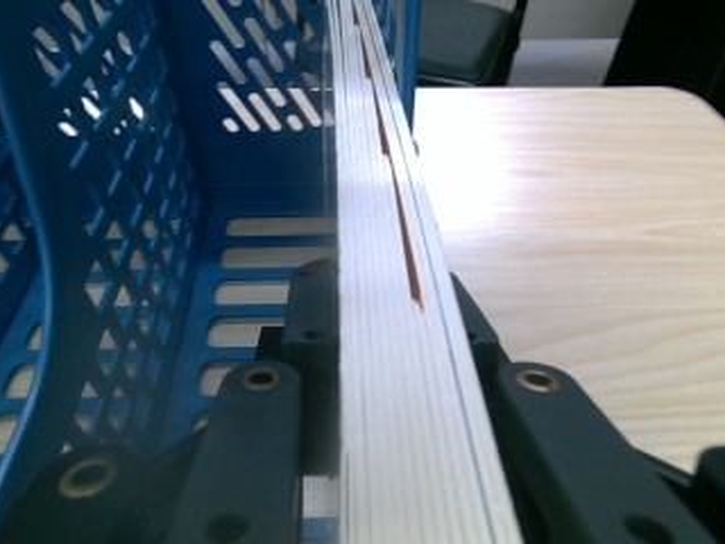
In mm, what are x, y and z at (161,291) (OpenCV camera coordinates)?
(-83, 8, 199)

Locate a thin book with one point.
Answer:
(390, 341)

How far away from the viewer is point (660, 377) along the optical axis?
221 mm

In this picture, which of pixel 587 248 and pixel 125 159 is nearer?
pixel 125 159

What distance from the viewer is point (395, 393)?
0.205 ft

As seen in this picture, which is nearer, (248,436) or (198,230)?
(248,436)

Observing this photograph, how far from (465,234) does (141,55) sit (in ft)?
0.591

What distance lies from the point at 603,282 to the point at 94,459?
251 millimetres

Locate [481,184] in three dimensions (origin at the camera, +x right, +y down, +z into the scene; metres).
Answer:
(0.072, -0.053, 0.306)

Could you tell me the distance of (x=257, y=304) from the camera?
22.8 cm

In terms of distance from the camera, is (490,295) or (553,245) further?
(553,245)

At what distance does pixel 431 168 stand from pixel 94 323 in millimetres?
232

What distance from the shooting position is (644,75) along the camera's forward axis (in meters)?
1.216

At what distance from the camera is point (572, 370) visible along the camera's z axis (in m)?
0.221

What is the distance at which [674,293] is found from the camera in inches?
10.02

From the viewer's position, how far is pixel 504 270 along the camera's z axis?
259 millimetres

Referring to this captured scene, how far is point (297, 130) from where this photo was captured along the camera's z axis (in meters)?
0.258

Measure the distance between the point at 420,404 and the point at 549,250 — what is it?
23.0 cm
